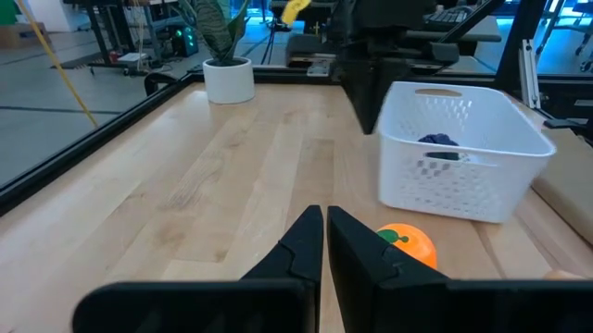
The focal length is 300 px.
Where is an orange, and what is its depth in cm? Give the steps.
Position in the image: (400, 234)
Edge pixels: (387, 225), (435, 255)
Apparent size = sqrt((435 - 387)**2 + (255 - 225)**2) = 57 px
Real size ~ 4.1 cm
Distance from the camera = focal length * real size / apparent size = 300 * 4.1 / 57 = 21.6 cm
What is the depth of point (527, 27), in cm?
59.1
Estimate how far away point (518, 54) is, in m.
0.611
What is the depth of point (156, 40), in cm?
352.5
